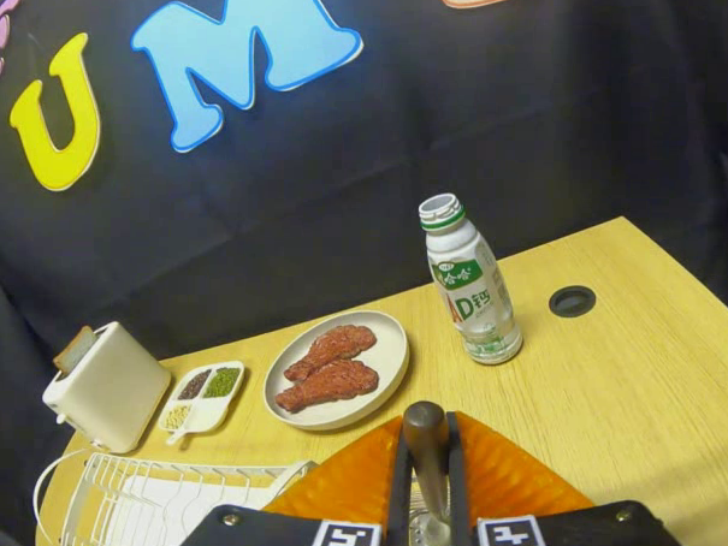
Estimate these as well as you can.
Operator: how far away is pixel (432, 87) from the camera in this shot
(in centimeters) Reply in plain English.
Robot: Pixel (432, 87) appears at a camera distance of 46.6 centimeters.
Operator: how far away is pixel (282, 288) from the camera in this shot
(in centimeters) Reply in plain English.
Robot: Pixel (282, 288) appears at a camera distance of 64.8 centimeters.
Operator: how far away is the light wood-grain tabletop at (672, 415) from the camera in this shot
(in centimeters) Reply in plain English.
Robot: The light wood-grain tabletop at (672, 415) appears at a camera distance of 21.2 centimeters.
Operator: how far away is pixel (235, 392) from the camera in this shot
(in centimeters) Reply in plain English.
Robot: Pixel (235, 392) appears at a camera distance of 51.8 centimeters.
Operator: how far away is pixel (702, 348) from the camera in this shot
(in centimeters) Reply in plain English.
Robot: Pixel (702, 348) appears at a camera distance of 24.2 centimeters.
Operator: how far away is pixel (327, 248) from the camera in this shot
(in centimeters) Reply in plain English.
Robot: Pixel (327, 248) appears at a camera distance of 60.2 centimeters.
